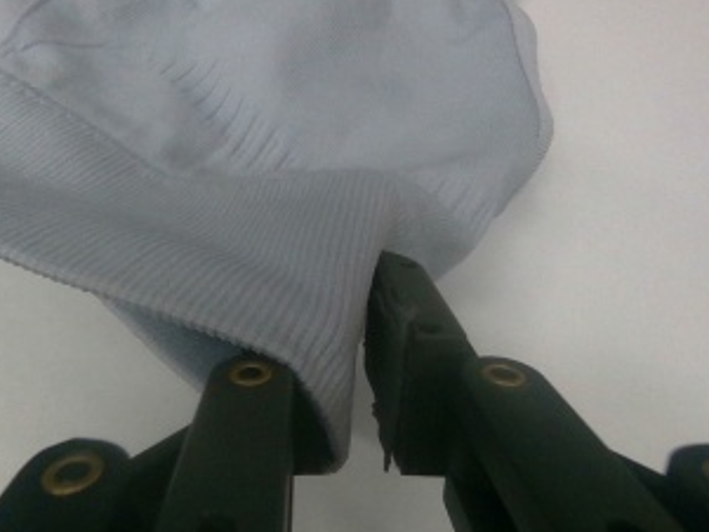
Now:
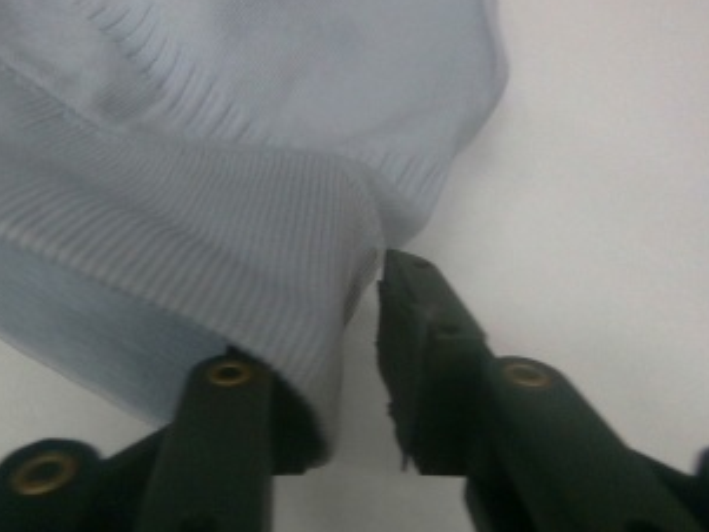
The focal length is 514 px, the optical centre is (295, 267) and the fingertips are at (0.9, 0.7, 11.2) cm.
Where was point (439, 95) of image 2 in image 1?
[489, 148]
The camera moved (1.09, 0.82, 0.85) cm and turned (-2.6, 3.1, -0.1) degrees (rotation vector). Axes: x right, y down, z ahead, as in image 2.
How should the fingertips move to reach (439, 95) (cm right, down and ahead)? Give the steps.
Match in image 1: (489, 148)
Lens distortion: small
With the camera's turn undone = (489, 148) rotated by (2.6, -3.1, 0.1) degrees = (460, 126)
Parallax in y = 126 - 95 = 31 px
Pixels from centre = 126 - 267 = -141 px
Depth = (focal length * move down - pixels from centre * move ahead) / parallax = (514 * 0.82 - (-141) * 0.85) / 31 = (421.48 - (-119.85)) / 31 = 541.33 / 31 = 17.5 cm
Right of the camera = (x - centre x) * depth / focal length = (439 - 295) * 17.5 / 514 = 4.9 cm
Down from the camera = (y - centre y) * depth / focal length = (95 - 267) * 17.5 / 514 = -5.9 cm
From the fingertips = (right, down, depth) - fingertips = (4.9, -5.9, 17.5) - (0.9, 0.7, 11.2) = (4.0, -6.6, 6.3) cm
Is that point where the fingertips would close? no
